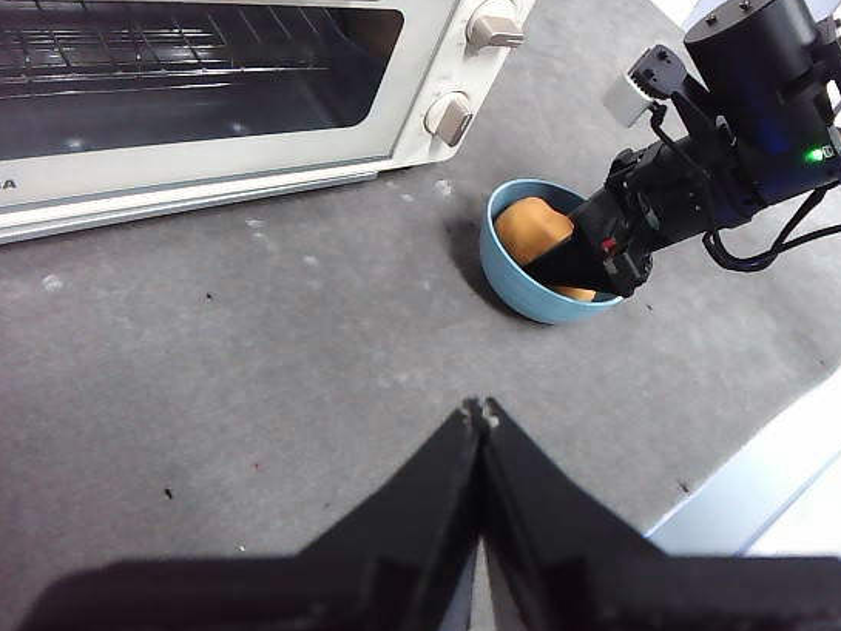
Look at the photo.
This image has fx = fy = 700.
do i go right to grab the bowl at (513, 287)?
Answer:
yes
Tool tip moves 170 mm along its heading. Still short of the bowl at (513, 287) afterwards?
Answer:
yes
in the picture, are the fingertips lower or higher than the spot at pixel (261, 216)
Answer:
lower
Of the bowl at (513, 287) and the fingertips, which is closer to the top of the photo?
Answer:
the bowl at (513, 287)
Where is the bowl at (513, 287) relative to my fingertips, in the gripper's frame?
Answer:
22 mm to the right, then 102 mm down, then 342 mm forward
